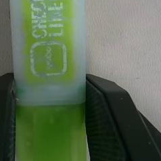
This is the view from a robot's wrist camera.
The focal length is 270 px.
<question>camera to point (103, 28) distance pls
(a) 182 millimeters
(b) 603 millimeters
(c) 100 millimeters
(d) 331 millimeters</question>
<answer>(c)</answer>
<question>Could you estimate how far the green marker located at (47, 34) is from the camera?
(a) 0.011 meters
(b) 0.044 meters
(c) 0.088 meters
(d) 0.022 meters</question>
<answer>(c)</answer>
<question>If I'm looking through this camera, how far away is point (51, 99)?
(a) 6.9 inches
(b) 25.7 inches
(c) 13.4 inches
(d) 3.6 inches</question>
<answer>(d)</answer>
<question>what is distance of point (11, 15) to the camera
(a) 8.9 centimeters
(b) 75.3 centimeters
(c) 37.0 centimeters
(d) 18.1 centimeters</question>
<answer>(a)</answer>
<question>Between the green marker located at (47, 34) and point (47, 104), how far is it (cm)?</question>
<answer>2.4 centimeters</answer>
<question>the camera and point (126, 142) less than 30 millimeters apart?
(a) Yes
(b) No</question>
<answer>(b)</answer>
